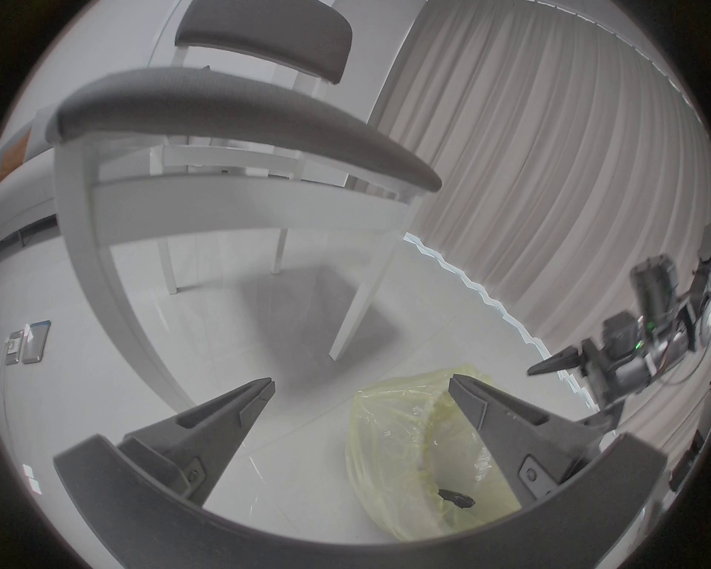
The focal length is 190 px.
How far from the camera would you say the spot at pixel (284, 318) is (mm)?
515 millimeters.
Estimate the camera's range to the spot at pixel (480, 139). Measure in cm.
100.4 centimeters.
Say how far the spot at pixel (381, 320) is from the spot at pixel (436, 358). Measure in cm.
22.7 centimeters.
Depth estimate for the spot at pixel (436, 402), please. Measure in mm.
196 millimeters.
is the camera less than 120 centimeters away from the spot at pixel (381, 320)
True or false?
True.
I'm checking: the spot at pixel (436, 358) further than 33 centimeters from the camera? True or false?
True.
